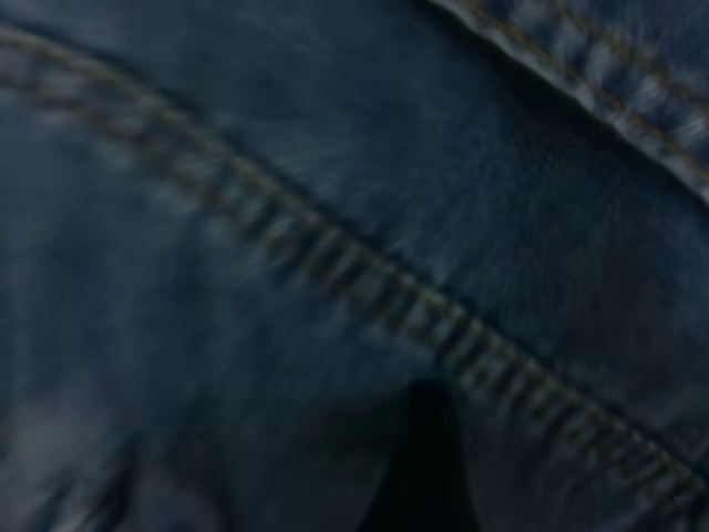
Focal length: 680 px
depth from camera for pixel <449, 74>
(Unit: millimeters)
Answer:
105 mm
depth from camera for pixel <204, 29>
(Unit: millimeters)
Answer:
105 mm
depth from camera for pixel <483, 398>
(Unit: millimeters)
Answer:
115 mm
depth from camera for pixel <543, 490>
(Unit: millimeters)
Answer:
117 mm
depth from camera for pixel <347, 313>
(Unit: millimeters)
Answer:
113 mm
depth from camera for pixel <391, 400>
(Unit: millimeters)
Answer:
116 mm
How far does the camera sit from pixel <524, 298> (millimeters)?
Answer:
112 mm
Using depth, how far is pixel <204, 29> from pixel <483, 398> (millimeters)?
Answer:
75 mm
